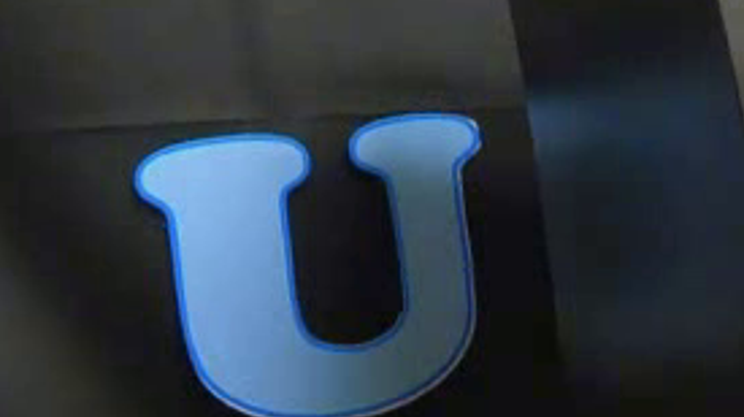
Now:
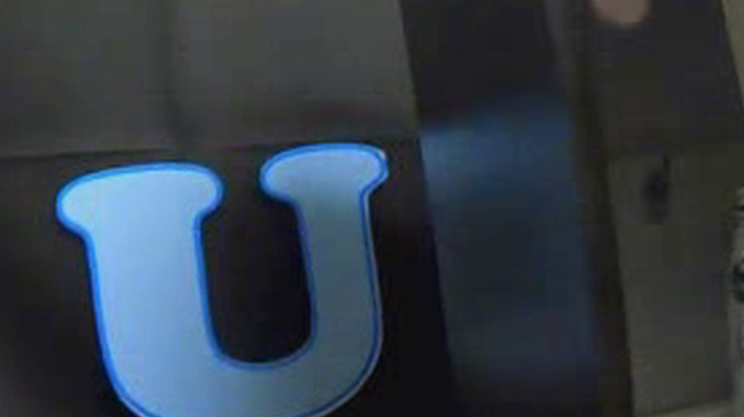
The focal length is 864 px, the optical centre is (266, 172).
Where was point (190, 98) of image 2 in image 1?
[274, 67]
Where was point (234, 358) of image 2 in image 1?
[322, 340]
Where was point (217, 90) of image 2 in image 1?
[302, 58]
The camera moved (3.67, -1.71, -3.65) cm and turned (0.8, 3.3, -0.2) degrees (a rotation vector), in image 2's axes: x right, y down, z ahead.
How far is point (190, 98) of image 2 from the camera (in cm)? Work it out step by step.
Match in image 1: (274, 67)
Lens distortion: too large to triangulate
Depth ≈ 82.4 cm
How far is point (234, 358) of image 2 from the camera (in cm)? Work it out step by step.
Match in image 1: (322, 340)
Lens distortion: too large to triangulate
Depth ≈ 78.9 cm
